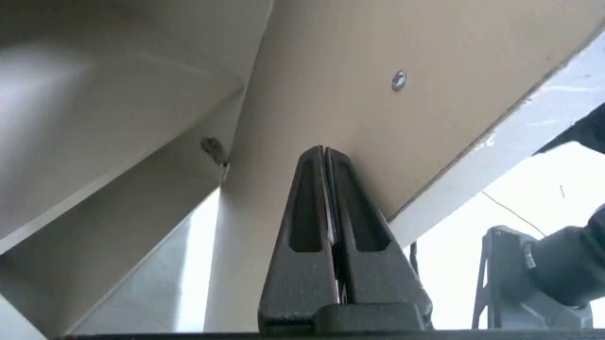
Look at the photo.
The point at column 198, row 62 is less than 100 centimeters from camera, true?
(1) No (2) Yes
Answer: (2)
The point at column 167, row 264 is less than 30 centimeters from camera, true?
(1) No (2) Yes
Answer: (1)
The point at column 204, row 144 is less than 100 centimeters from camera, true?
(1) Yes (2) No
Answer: (1)
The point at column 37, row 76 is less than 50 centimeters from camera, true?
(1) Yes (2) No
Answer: (1)
